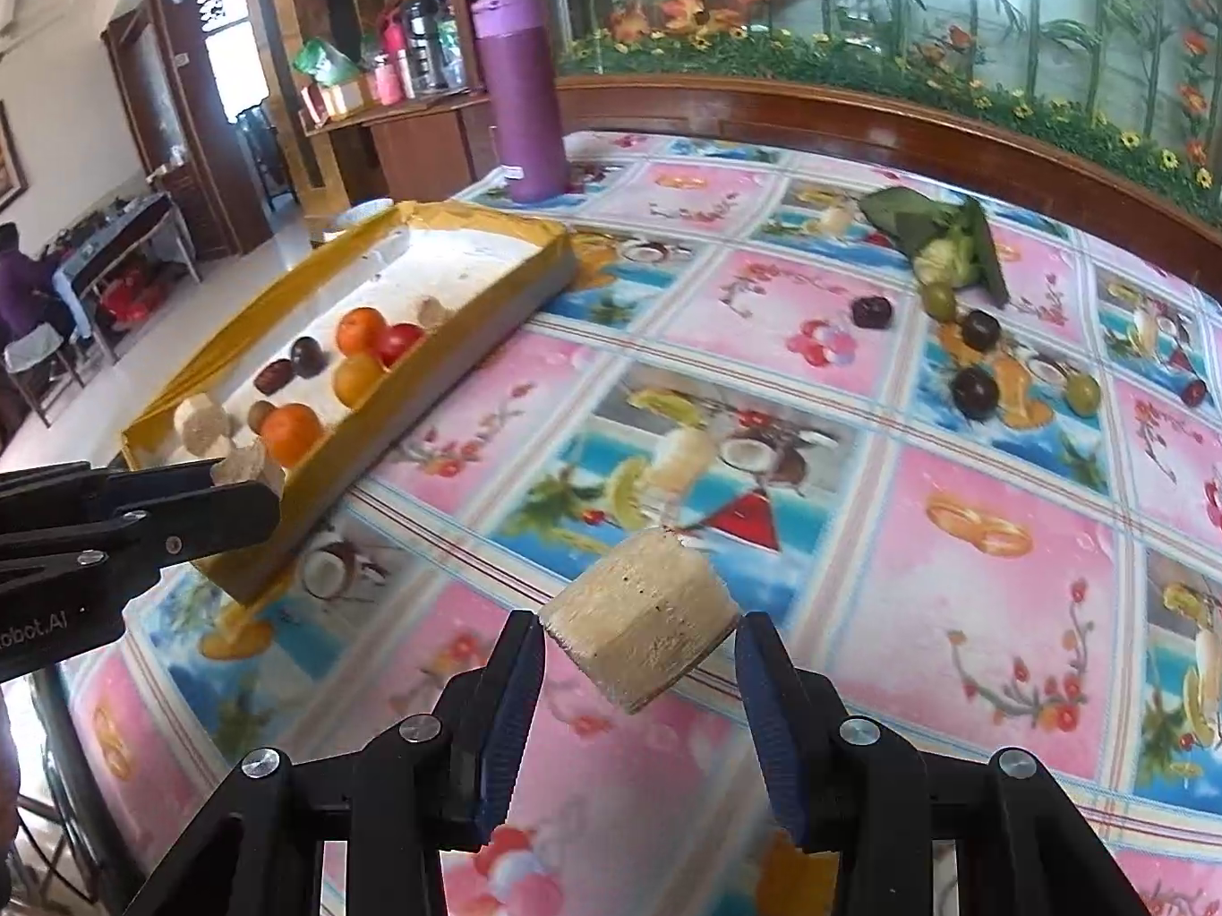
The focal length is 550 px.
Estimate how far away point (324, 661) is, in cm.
19.0
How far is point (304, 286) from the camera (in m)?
0.346
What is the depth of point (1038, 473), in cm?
21.9
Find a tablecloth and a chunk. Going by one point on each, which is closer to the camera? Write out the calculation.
Tablecloth: at (978, 602), depth ≈ 18.4 cm
Chunk: at (643, 633), depth ≈ 11.7 cm
Compare the depths: 11.7 < 18.4
Closer: chunk
